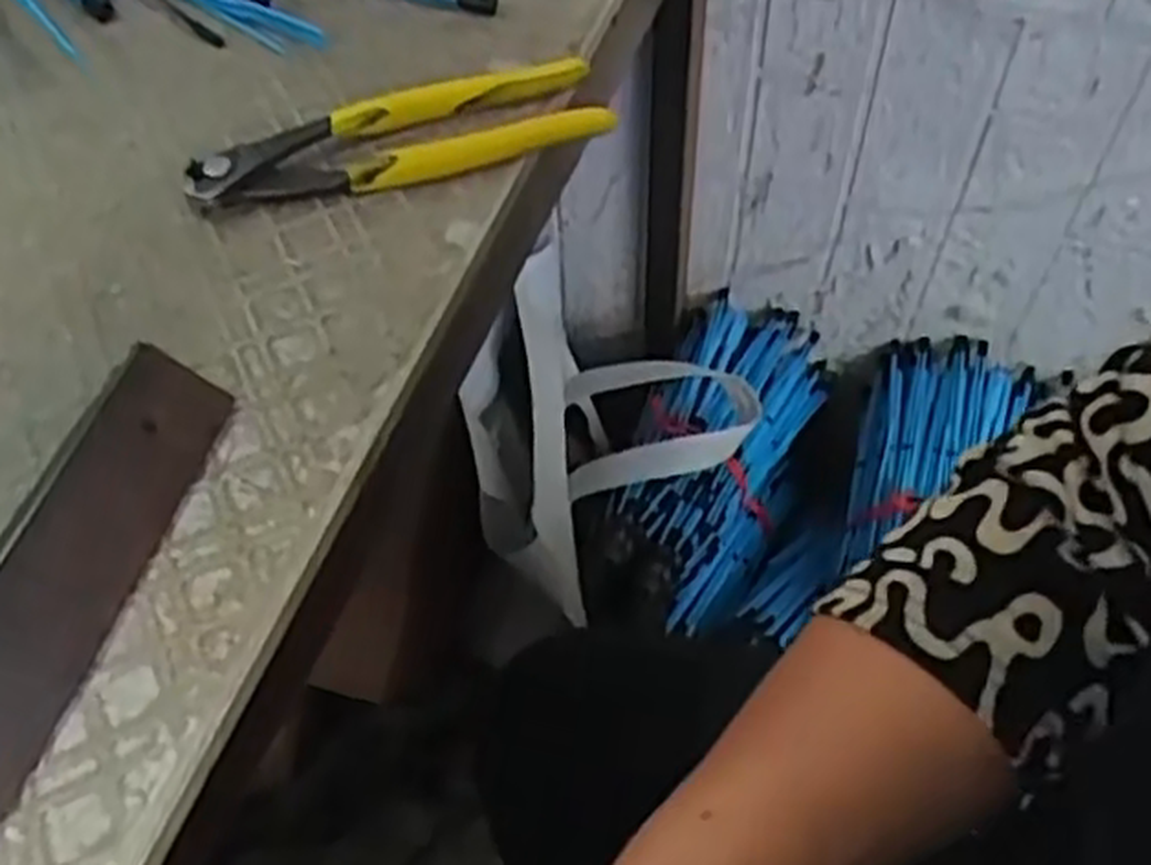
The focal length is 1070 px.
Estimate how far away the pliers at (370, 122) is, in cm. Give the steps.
Edges: (190, 199), (605, 108)
True size across the line of sight ≈ 16.9 cm
Size in the image = √((605 − 190)² + (199 − 108)²) = 425 px
Distance = focal length × true size ÷ size in the image = 1070 × 16.9 ÷ 425 = 42.5 cm
